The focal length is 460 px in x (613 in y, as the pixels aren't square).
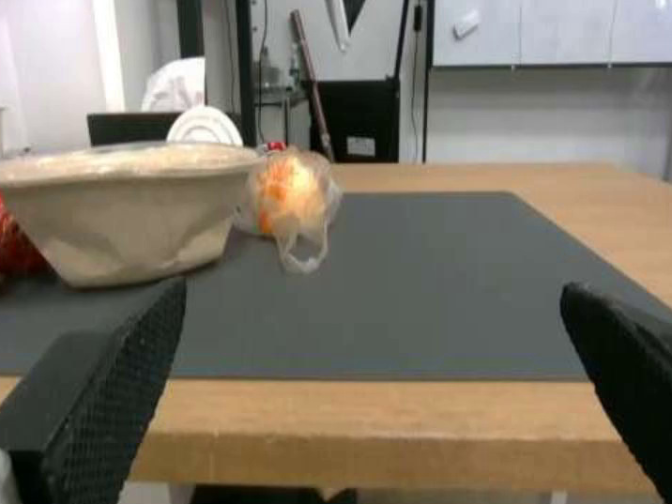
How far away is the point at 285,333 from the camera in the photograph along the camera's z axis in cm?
25.8

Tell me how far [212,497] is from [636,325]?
1.201 meters

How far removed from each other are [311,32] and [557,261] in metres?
2.591

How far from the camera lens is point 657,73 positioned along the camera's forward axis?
2776 mm

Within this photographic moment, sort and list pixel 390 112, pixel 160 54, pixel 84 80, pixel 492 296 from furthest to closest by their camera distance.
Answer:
pixel 390 112
pixel 160 54
pixel 84 80
pixel 492 296

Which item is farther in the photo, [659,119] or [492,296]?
[659,119]

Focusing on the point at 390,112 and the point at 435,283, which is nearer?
the point at 435,283

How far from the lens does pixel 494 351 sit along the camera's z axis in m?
0.233

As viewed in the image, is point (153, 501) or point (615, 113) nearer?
point (153, 501)

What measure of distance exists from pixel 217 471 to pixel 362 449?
0.061 meters

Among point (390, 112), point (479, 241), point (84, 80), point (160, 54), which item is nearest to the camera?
point (479, 241)

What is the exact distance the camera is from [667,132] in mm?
2864

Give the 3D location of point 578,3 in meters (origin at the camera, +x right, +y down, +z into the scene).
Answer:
(1.261, -0.969, 2.397)

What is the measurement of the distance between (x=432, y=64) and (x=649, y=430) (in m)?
2.582

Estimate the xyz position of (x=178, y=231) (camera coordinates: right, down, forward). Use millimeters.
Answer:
(-111, -10, 322)

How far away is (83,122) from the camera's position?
0.789 metres

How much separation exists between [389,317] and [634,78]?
3204 mm

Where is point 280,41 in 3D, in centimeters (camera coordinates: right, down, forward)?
(-33.2, -93.1, 273.4)

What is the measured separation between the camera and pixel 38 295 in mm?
317

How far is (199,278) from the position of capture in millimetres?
335

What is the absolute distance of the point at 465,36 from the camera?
97.16 inches

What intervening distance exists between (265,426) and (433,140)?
2.862 metres

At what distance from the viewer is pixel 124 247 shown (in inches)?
12.13
